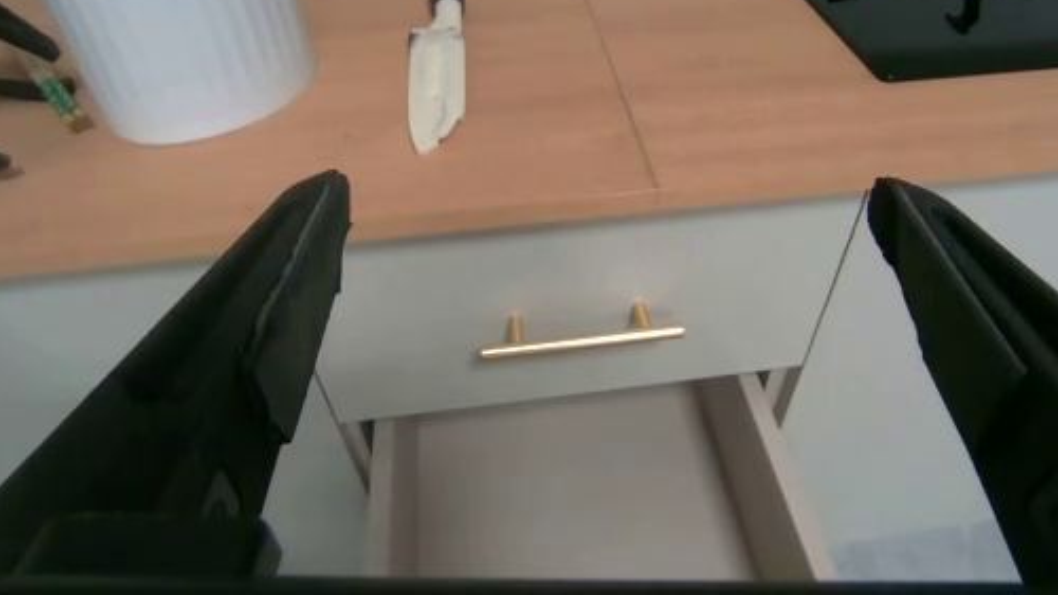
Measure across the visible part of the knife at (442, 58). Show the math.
Physical span ≈ 3.5 cm
Endpoints: (409, 58), (464, 58)
Span in the image = 464 - 409 = 55 px
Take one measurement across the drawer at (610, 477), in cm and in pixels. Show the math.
Physical span ≈ 29.7 cm
Endpoints: (371, 477), (796, 477)
Span in the image = 796 - 371 = 425 px
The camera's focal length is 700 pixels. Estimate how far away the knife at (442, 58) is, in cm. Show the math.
Depth = focal length * physical span / span in the image = 700 * 3.5 / 55 = 44.5 cm
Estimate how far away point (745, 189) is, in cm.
36.4
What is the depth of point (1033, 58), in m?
0.443
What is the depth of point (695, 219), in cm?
38.5
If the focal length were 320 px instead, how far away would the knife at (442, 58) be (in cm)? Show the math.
Depth = focal length * physical span / span in the image = 320 * 3.5 / 55 = 20.4 cm
